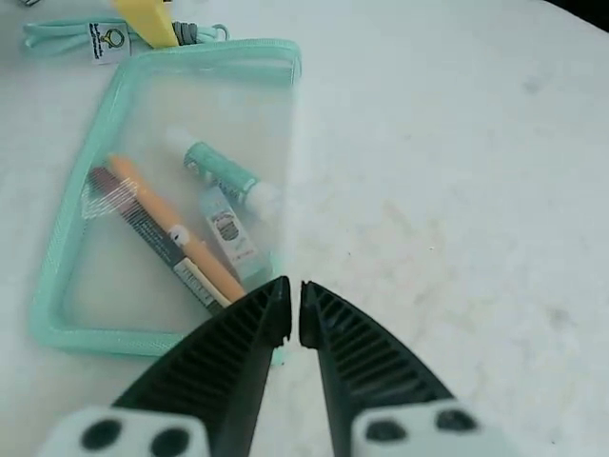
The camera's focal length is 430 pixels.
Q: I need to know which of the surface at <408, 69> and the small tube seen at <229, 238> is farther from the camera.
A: the surface at <408, 69>
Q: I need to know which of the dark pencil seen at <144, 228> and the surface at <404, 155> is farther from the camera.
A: the surface at <404, 155>
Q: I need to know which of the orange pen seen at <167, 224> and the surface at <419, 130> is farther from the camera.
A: the surface at <419, 130>
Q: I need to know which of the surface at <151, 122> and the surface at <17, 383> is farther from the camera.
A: the surface at <151, 122>
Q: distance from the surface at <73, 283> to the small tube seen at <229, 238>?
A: 0.085 m
